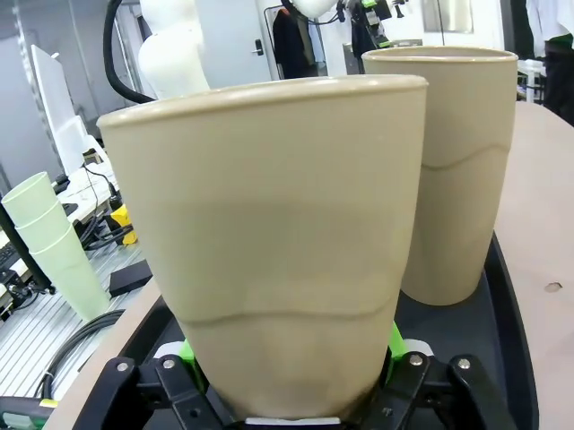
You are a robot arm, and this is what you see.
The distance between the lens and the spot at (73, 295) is forty-three centimetres.
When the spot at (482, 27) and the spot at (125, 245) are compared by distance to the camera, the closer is the spot at (125, 245).
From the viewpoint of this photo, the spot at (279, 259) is seven centimetres away.
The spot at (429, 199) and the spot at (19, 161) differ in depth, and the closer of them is the spot at (429, 199).
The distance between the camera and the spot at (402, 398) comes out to eight centimetres.
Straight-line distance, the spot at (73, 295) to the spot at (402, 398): fifty-two centimetres.
